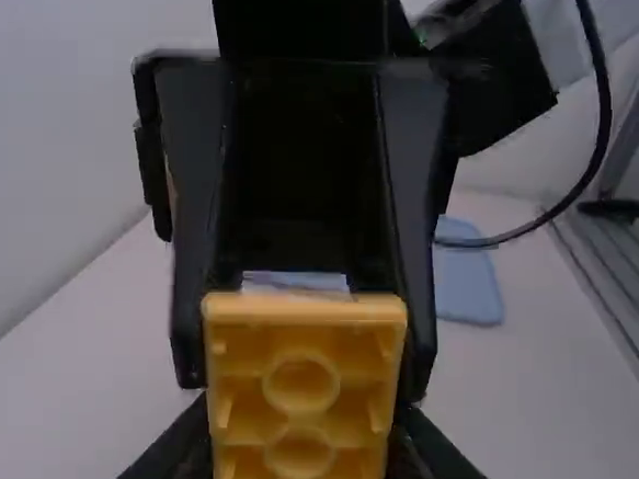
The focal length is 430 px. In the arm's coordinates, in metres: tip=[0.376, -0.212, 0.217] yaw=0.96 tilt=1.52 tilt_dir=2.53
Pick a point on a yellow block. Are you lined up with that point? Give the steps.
Yellow block: at (303, 421)
Going straight down, the gripper lands: below the image
Error right in the image ≈ 0.000 m
Error up in the image ≈ -0.018 m, ignoring height (the point only appears above the landing spot because of the viewpoint)
Image right, in the arm's axes = (cos(yaw), sin(yaw)) = (cos(0.96), sin(0.96)) = (0.574, 0.819)
Image up, in the arm's axes = (-sin(yaw), cos(yaw)) = (-0.819, 0.574)
Move = error right × image right + error up × image up = 0.000 × (0.574, 0.819) + (-0.018) × (-0.819, 0.574) = (0.015, -0.010) m
Target = tip + move = (0.376, -0.212) + (0.015, -0.010) = (0.391, -0.222) m
Distance to move = √(0.015² + (-0.010)²) = 0.018 m
Lined up (within 0.02 m)? 0.018 < 0.02, so yes
